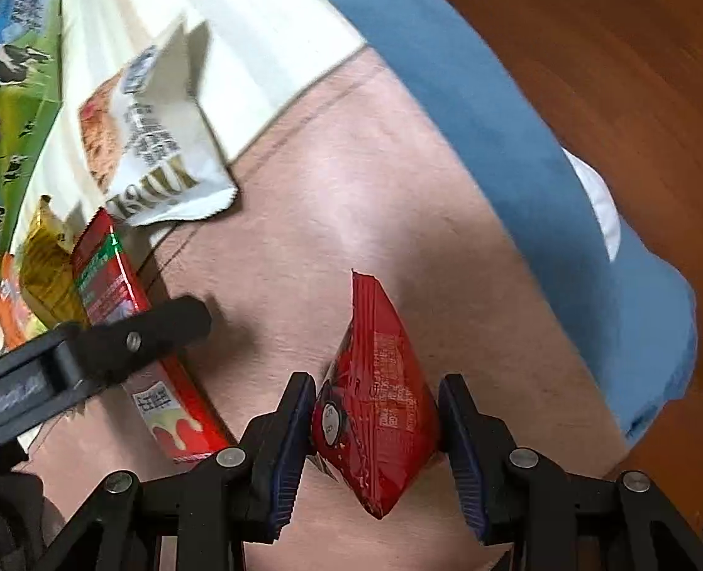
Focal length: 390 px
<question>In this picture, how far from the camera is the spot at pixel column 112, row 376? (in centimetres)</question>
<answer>9 cm.</answer>
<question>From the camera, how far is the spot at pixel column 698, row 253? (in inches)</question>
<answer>23 in.</answer>
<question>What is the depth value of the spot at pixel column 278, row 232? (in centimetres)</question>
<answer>15 cm.</answer>
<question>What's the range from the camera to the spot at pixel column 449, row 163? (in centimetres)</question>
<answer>13 cm.</answer>
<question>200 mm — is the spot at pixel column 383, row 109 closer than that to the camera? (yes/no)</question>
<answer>Yes.</answer>
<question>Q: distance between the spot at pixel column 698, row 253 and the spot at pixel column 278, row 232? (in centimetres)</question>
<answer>88 cm.</answer>
